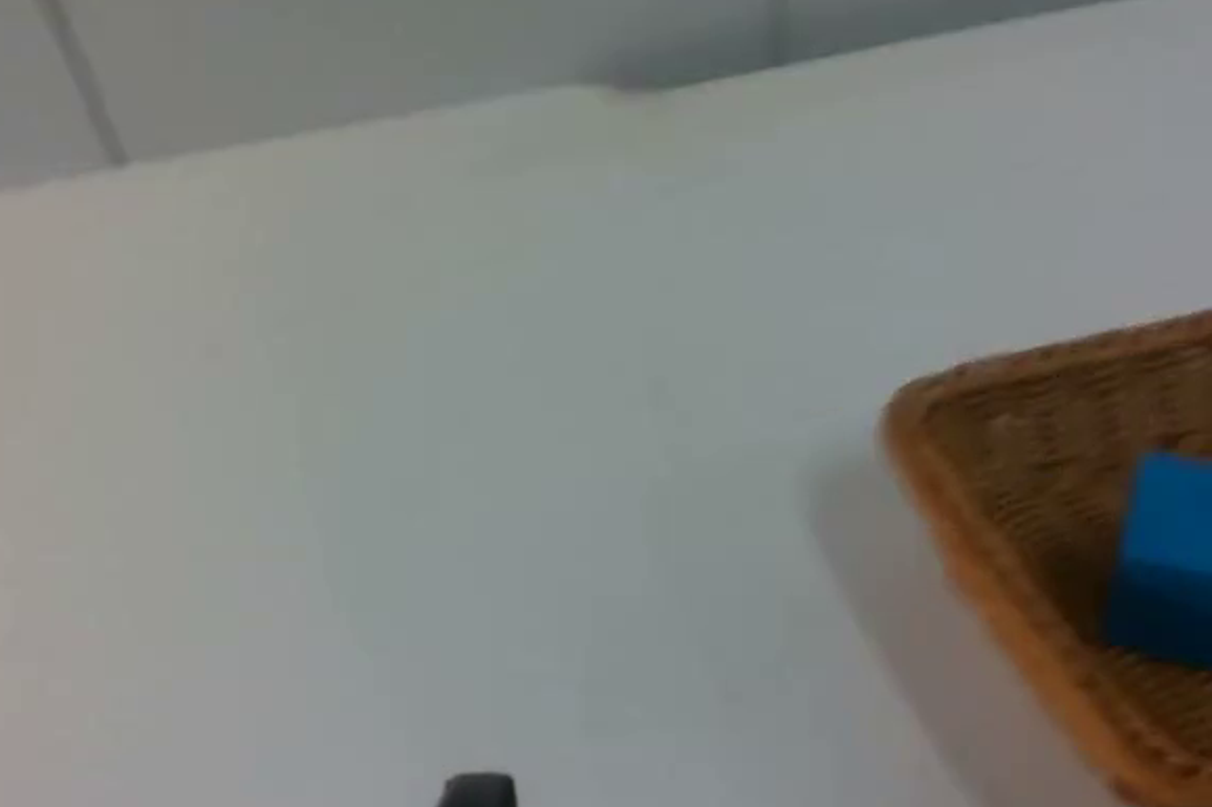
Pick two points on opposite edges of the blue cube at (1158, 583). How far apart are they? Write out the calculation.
Real size ≈ 6.9 cm
Opposite edges: (1158, 453), (1158, 657)
Size in the image = 657 − 453 = 204 px
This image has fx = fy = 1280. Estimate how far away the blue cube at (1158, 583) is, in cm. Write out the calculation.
Depth = focal length × real size / size in the image = 1280 × 6.9 / 204 = 43.3 cm
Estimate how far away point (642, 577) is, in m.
0.504
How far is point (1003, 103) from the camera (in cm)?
71.8
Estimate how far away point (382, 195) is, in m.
0.698
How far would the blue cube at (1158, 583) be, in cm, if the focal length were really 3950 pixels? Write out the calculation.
Depth = focal length × real size / size in the image = 3950 × 6.9 / 204 = 133.6 cm
